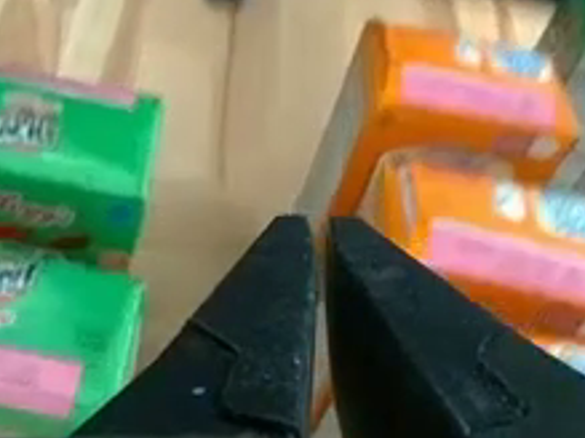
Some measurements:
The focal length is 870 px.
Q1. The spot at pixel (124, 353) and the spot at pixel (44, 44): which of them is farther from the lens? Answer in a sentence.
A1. Given the spot at pixel (124, 353) and the spot at pixel (44, 44), the farther one from the lens is the spot at pixel (44, 44).

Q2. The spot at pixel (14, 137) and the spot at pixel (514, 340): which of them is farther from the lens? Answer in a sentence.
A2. Given the spot at pixel (14, 137) and the spot at pixel (514, 340), the farther one from the lens is the spot at pixel (14, 137).

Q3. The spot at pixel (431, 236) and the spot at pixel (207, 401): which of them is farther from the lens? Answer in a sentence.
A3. Given the spot at pixel (431, 236) and the spot at pixel (207, 401), the farther one from the lens is the spot at pixel (431, 236).

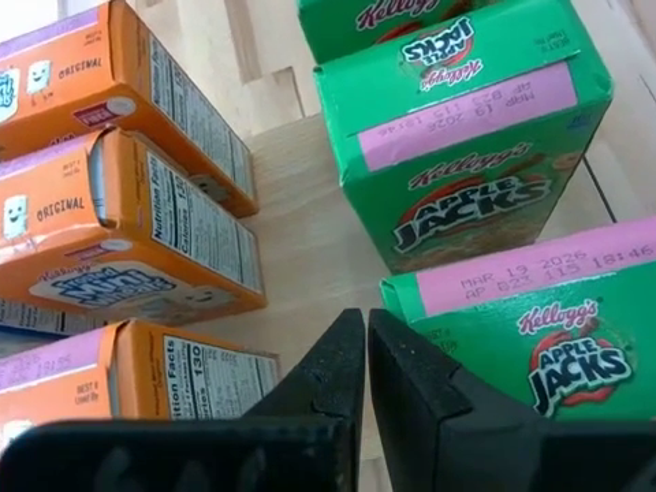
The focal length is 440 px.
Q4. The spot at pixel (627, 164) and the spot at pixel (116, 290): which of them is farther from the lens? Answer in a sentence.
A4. Given the spot at pixel (627, 164) and the spot at pixel (116, 290), the farther one from the lens is the spot at pixel (627, 164).

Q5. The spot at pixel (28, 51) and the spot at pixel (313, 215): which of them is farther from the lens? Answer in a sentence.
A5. Given the spot at pixel (28, 51) and the spot at pixel (313, 215), the farther one from the lens is the spot at pixel (313, 215).

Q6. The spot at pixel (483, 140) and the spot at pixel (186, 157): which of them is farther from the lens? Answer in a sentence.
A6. Given the spot at pixel (483, 140) and the spot at pixel (186, 157), the farther one from the lens is the spot at pixel (186, 157).

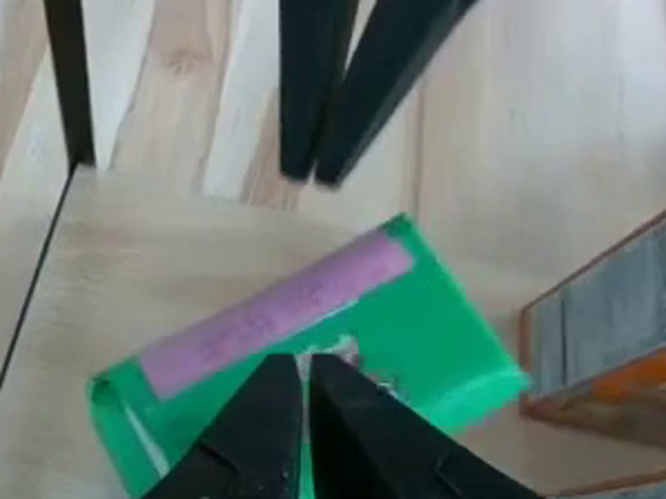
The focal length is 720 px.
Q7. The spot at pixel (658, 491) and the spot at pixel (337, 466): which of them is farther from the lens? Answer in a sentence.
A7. Given the spot at pixel (658, 491) and the spot at pixel (337, 466), the farther one from the lens is the spot at pixel (658, 491).

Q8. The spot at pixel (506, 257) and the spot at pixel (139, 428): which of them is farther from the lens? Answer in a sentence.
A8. Given the spot at pixel (506, 257) and the spot at pixel (139, 428), the farther one from the lens is the spot at pixel (506, 257).

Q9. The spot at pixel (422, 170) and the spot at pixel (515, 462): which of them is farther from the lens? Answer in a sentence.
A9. Given the spot at pixel (422, 170) and the spot at pixel (515, 462), the farther one from the lens is the spot at pixel (422, 170).

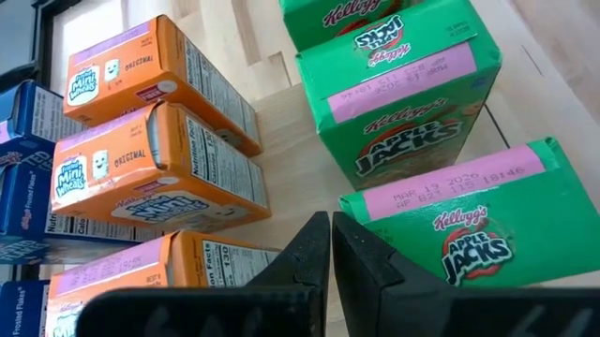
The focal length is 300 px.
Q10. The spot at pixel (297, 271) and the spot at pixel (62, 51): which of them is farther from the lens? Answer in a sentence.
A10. Given the spot at pixel (297, 271) and the spot at pixel (62, 51), the farther one from the lens is the spot at pixel (62, 51).

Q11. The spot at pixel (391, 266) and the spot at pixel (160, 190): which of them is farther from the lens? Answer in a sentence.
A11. Given the spot at pixel (391, 266) and the spot at pixel (160, 190), the farther one from the lens is the spot at pixel (160, 190).

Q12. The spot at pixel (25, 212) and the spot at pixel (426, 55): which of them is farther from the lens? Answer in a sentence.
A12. Given the spot at pixel (25, 212) and the spot at pixel (426, 55), the farther one from the lens is the spot at pixel (25, 212).

